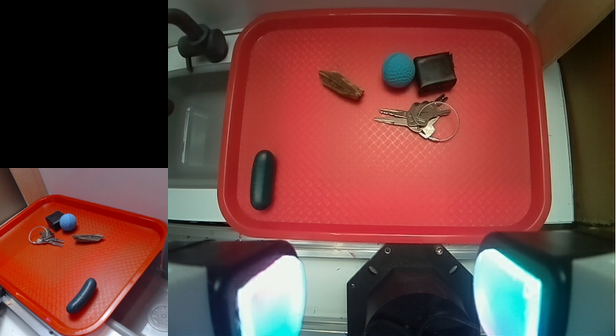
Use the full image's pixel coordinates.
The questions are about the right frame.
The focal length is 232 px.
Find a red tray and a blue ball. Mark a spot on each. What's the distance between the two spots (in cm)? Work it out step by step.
Red tray: pixel (379, 203), depth ≈ 28.4 cm
Blue ball: pixel (399, 71), depth ≈ 26.9 cm
Gap across the image ≈ 15.8 cm
Depth gap = 28.4 - 26.9 = 1.5 cm
Total distance = √(gap across the image² + depth gap²) = √(15.8² + 1.5²) = 15.9 cm
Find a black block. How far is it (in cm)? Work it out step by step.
Location: (435, 73)
Edges: (416, 76), (453, 69)
Size in pixels = √((453 - 416)² + (76 - 69)²) = 38 px
Physical size ≈ 4.7 cm
Depth = focal length · physical size / size in pixels = 232 · 4.7 / 38 = 28.7 cm
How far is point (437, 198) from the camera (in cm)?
28.4
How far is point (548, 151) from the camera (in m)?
0.27
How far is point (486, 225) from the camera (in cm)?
28.0
